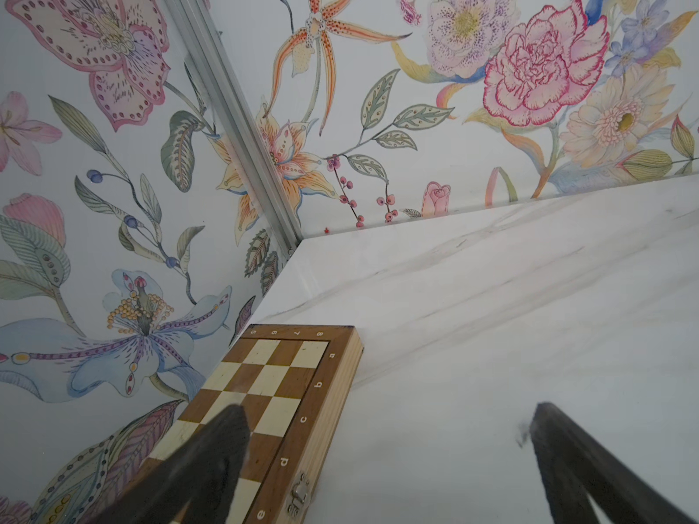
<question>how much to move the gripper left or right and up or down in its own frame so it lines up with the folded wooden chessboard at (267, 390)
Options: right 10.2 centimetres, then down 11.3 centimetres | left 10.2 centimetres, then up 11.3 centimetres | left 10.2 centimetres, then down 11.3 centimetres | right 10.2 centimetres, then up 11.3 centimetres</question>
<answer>left 10.2 centimetres, then down 11.3 centimetres</answer>
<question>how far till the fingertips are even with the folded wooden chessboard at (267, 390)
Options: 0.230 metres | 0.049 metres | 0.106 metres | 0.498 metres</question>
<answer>0.106 metres</answer>
